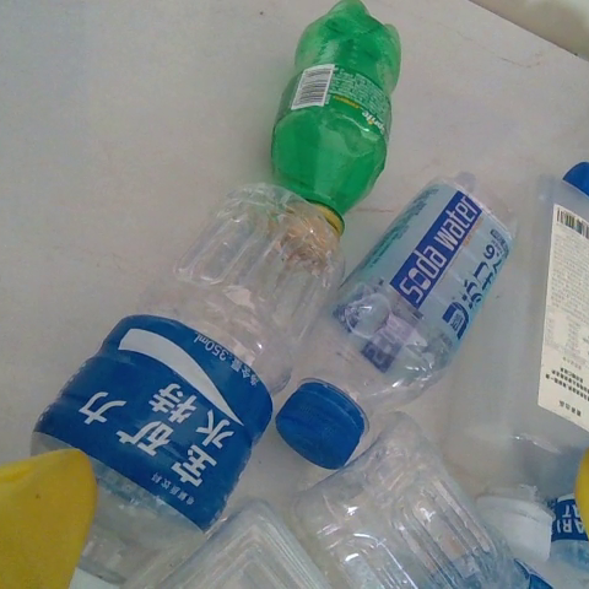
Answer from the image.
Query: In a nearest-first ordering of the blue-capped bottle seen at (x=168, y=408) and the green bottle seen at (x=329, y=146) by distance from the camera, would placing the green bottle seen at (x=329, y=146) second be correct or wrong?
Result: correct
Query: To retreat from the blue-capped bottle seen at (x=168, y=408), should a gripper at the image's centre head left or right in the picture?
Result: right
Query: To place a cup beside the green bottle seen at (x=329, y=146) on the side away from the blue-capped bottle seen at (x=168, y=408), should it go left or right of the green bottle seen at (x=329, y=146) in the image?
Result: right
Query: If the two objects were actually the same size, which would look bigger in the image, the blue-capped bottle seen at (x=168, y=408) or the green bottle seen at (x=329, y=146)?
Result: the blue-capped bottle
